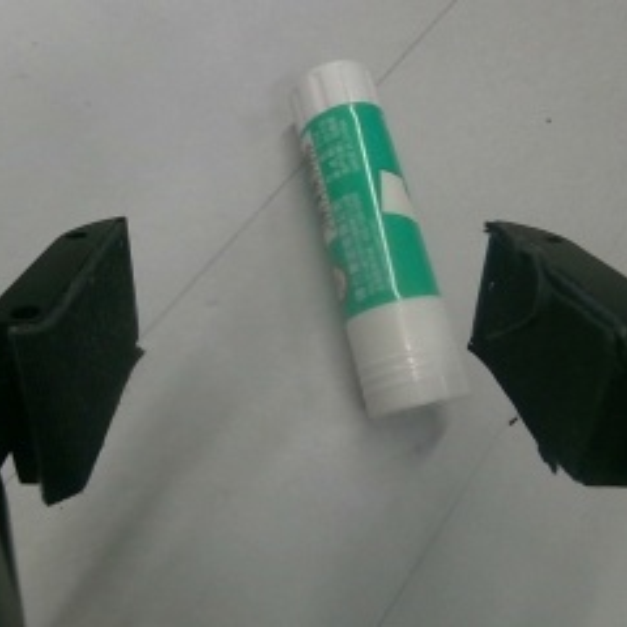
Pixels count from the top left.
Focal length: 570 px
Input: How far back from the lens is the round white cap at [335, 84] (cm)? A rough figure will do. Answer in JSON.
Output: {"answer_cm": 16}
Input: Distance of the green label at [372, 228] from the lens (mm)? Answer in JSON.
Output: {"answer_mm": 144}
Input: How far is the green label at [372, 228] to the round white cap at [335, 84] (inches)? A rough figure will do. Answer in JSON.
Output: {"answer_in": 2}
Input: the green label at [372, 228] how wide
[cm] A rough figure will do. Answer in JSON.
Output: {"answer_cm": 2}
